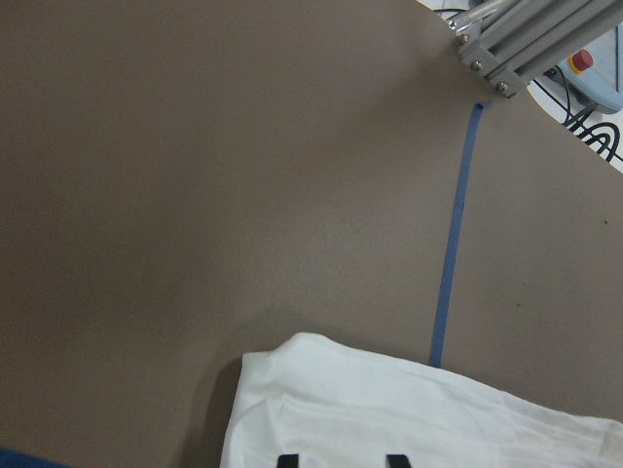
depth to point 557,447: 32cm
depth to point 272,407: 23cm
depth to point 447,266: 33cm
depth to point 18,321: 19cm
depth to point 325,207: 29cm
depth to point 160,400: 21cm
